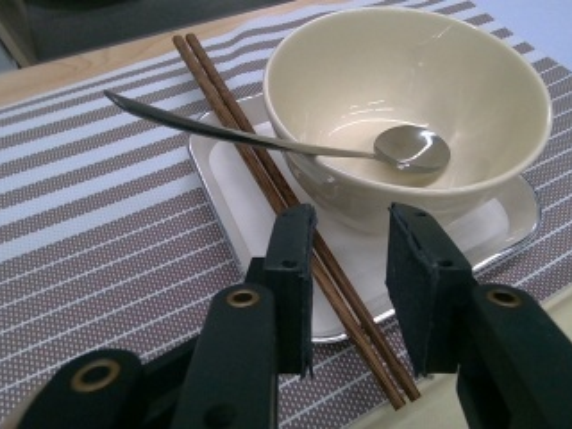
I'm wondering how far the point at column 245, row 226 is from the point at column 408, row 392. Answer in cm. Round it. 11 centimeters.
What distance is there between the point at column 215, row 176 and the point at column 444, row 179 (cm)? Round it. 13 centimeters.
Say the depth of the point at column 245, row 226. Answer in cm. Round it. 20 centimeters.
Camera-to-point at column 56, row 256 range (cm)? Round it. 20 centimeters.
